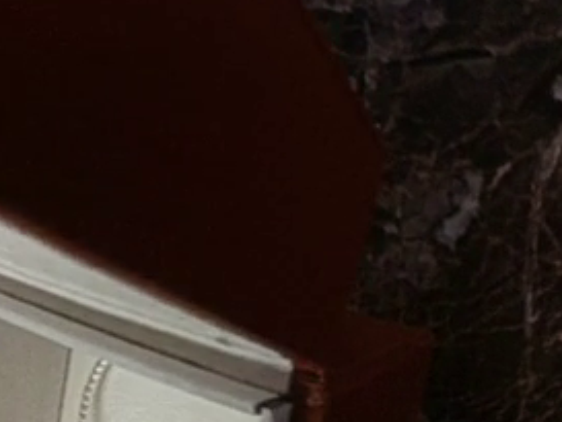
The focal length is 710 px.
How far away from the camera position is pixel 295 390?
0.273 ft

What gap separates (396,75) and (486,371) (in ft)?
0.204

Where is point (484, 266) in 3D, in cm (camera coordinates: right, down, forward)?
(3.9, 1.1, 13.1)

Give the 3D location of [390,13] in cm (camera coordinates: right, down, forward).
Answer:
(2.3, -4.1, 14.3)

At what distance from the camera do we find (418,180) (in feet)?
0.452

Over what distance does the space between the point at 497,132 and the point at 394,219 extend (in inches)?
1.05

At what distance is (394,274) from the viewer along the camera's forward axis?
0.455 feet

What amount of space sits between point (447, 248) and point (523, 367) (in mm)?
28

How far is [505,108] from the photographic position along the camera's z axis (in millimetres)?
131

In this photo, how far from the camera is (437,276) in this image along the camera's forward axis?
0.135 m

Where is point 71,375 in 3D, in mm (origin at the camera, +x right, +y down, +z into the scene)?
(-52, 40, 165)

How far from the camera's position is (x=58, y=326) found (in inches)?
3.82

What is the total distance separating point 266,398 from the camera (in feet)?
0.272

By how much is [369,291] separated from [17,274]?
0.069 metres

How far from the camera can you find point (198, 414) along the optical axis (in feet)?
0.493

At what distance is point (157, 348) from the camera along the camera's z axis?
0.299 ft
